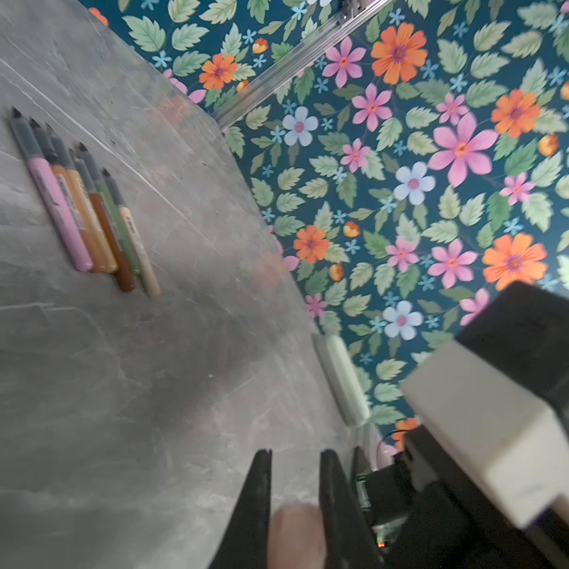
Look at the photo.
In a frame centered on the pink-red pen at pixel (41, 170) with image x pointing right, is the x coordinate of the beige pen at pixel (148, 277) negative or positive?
Positive.
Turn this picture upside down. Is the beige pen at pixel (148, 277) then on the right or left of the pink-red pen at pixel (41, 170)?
Left.
